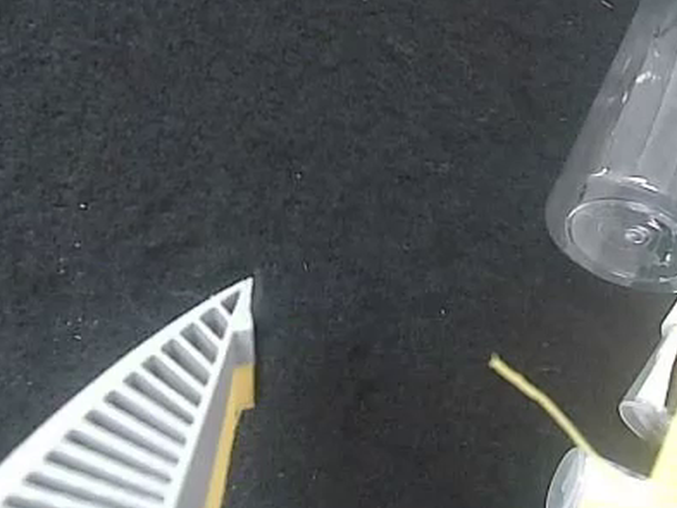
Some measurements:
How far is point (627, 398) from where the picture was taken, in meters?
Its depth is about 0.183 meters.
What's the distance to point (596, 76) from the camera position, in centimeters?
Roughly 22.9 centimeters.
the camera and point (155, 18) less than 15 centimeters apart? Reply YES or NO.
NO
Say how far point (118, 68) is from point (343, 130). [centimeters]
My estimate is 6.1 centimeters.
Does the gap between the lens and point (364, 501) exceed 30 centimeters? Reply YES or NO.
NO
